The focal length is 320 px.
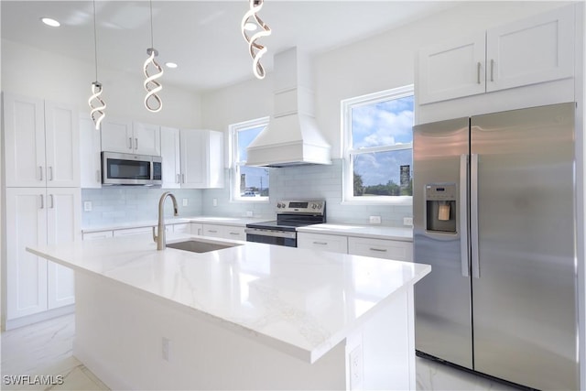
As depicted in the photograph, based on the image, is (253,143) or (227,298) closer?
(227,298)

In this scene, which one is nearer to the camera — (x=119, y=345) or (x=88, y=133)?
(x=119, y=345)

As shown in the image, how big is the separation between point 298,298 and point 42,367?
246 cm

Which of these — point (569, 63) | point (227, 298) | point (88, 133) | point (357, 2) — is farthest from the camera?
point (88, 133)

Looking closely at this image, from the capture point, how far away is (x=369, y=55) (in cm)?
348

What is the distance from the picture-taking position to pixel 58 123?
3375 mm

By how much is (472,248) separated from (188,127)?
176 inches

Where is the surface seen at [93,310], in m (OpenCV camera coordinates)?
(-1.41, 0.82, 2.26)

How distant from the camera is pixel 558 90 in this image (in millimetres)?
2021

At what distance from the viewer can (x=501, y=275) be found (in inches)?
80.5

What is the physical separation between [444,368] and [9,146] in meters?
4.24

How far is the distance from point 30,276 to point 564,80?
4718 millimetres

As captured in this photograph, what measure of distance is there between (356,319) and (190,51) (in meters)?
3.68

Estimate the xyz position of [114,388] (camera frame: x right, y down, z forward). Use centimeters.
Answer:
(-115, 125, 206)

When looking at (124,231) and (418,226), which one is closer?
(418,226)

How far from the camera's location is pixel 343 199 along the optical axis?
3738 millimetres

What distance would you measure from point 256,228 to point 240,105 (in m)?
2.08

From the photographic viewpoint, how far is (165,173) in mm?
4453

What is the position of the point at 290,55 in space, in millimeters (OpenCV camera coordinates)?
(-27, -1631, 3711)

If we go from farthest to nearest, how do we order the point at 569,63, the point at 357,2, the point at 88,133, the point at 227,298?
the point at 88,133 → the point at 357,2 → the point at 569,63 → the point at 227,298

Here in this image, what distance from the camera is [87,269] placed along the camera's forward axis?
62.4 inches

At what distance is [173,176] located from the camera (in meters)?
4.56

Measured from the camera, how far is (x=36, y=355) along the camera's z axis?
102 inches
